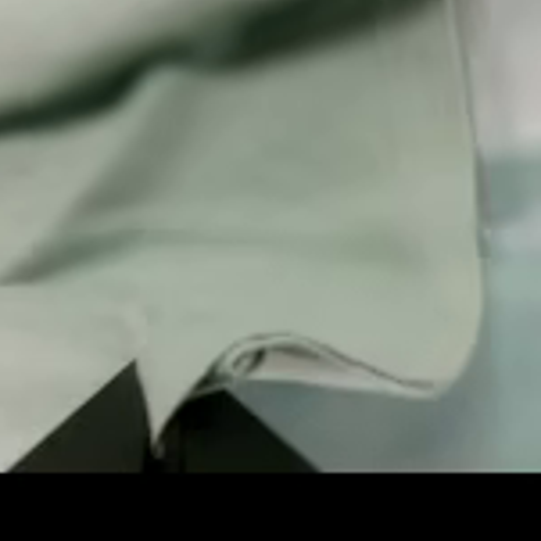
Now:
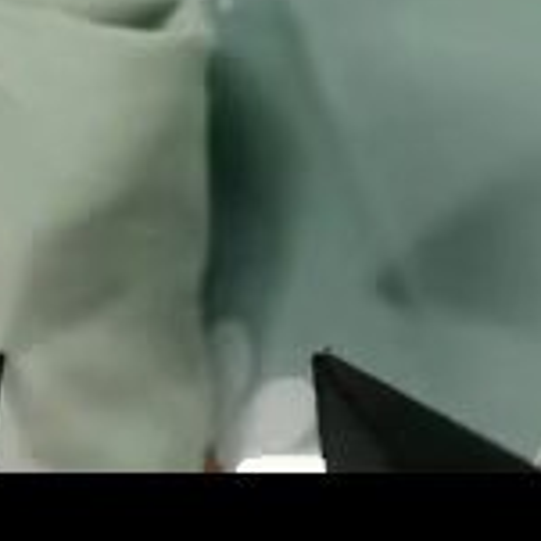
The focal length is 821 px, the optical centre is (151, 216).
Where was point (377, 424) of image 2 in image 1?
on the gripper
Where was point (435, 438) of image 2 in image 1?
on the gripper
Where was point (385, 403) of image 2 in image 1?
on the gripper
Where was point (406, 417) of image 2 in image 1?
on the gripper
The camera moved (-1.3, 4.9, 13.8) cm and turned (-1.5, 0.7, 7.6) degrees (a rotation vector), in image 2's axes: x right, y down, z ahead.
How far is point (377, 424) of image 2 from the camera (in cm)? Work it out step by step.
Same point in image 1: it moves with the camera, so can't triangulate
Depth by eye ≈ 15.6 cm
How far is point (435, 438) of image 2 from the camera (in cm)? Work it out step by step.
Same point in image 1: it moves with the camera, so can't triangulate
Depth by eye ≈ 14.4 cm
